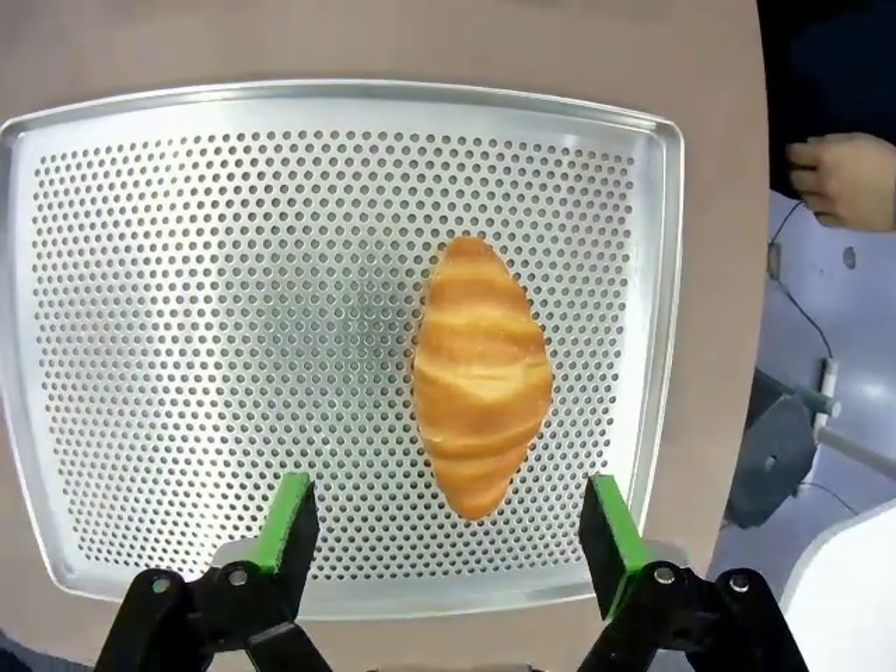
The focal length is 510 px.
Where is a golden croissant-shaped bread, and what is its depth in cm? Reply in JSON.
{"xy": [483, 378], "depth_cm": 22.2}
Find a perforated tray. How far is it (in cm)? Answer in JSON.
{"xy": [221, 248], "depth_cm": 24.1}
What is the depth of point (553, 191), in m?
0.262
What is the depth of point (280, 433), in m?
0.260
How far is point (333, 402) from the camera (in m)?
0.265
